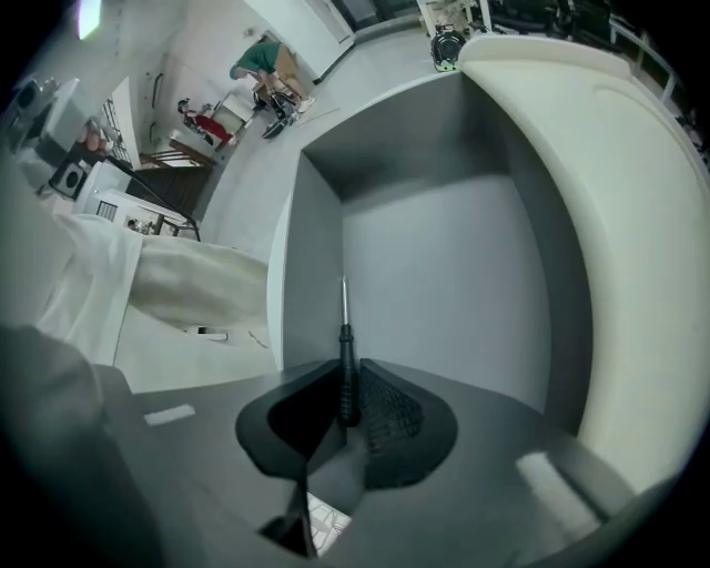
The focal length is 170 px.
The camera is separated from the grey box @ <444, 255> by 0.093m.
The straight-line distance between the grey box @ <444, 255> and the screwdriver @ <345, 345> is 0.091m.
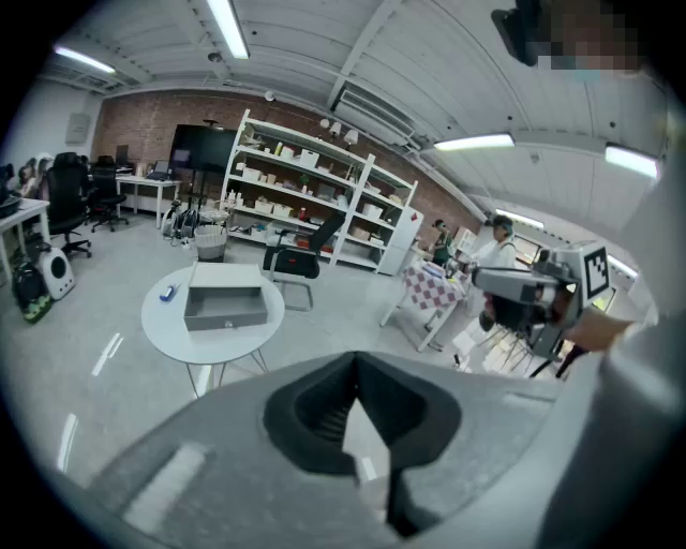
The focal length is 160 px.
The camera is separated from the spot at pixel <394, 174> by 3.088m.
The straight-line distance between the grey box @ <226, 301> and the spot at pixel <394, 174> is 3.711m.
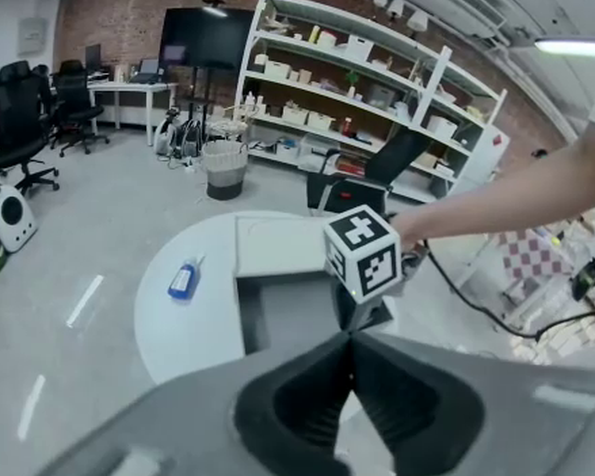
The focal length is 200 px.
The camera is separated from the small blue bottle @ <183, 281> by 0.340m.
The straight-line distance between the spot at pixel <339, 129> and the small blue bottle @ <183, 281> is 2.485m.
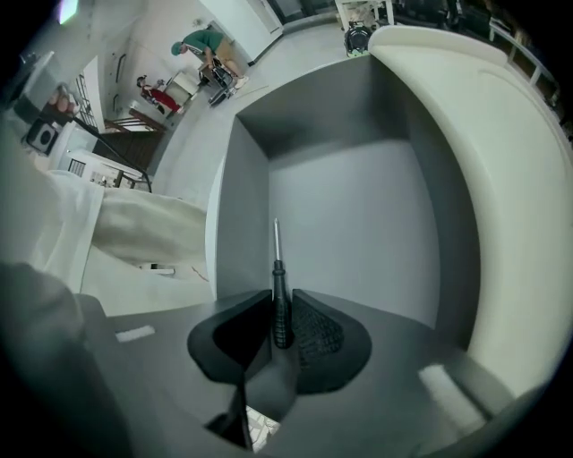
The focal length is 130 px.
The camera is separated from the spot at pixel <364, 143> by 0.097m.
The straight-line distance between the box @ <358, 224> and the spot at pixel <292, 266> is 0.066m.
